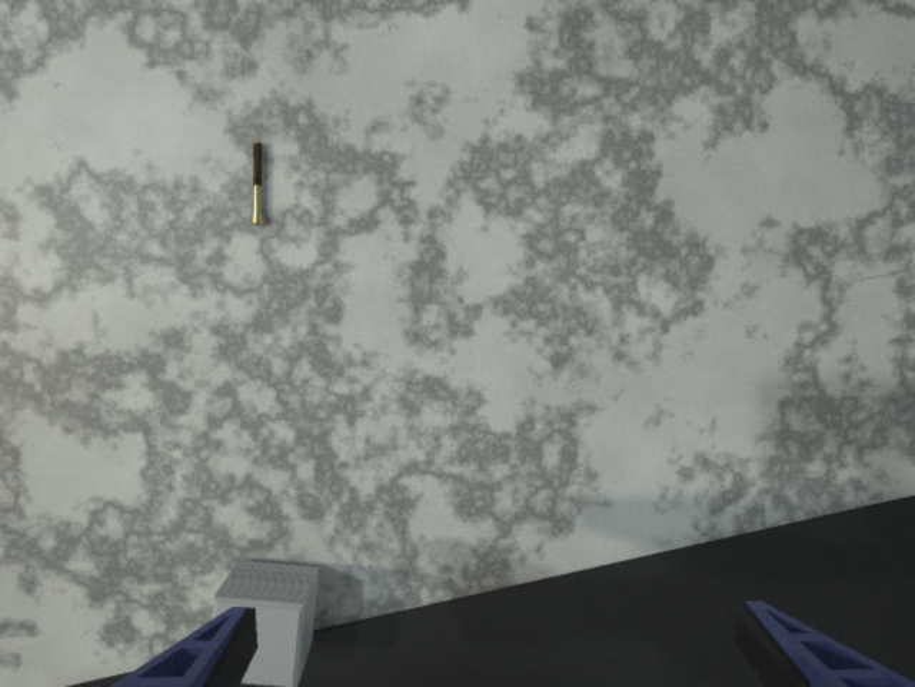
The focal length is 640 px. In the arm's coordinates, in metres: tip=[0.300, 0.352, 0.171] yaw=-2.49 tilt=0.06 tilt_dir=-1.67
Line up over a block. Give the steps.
Block: pixel (276, 616)
Going straight down, the gripper lands at: (471, 495)
Error right in the picture ≈ -0.064 m
Error up in the picture ≈ -0.026 m
Picture right, in the arm's axes = (cos(yaw), sin(yaw)) = (cos(-2.49), sin(-2.49)) = (-0.795, -0.606)
Picture up, in the arm's axes = (-sin(yaw), cos(yaw)) = (0.606, -0.795)
Move = error right × picture right + error up × picture up = -0.064 × (-0.795, -0.606) + (-0.026) × (0.606, -0.795) = (0.035, 0.059) m
New position = tip + move = (0.300, 0.352) + (0.035, 0.059) = (0.335, 0.411) m
Length of the move = √(0.035² + 0.059²) = 0.069 m
Lined up before the move (within 0.02 m)? 0.069 ≥ 0.02, so no
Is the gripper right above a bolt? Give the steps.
Bolt: pixel (256, 185)
Going straight down, the gripper lands at: (471, 495)
Error right in the picture ≈ -0.071 m
Error up in the picture ≈ 0.110 m
Picture right, in the arm's axes = (cos(yaw), sin(yaw)) = (cos(-2.49), sin(-2.49)) = (-0.795, -0.606)
Picture up, in the arm's axes = (-sin(yaw), cos(yaw)) = (0.606, -0.795)
Move = error right × picture right + error up × picture up = -0.071 × (-0.795, -0.606) + 0.110 × (0.606, -0.795) = (0.123, -0.044) m
New position = tip + move = (0.300, 0.352) + (0.123, -0.044) = (0.423, 0.308) m
Length of the move = √(0.123² + (-0.044)²) = 0.131 m
Lined up (within 0.02 m)? 0.131 ≥ 0.02, so no
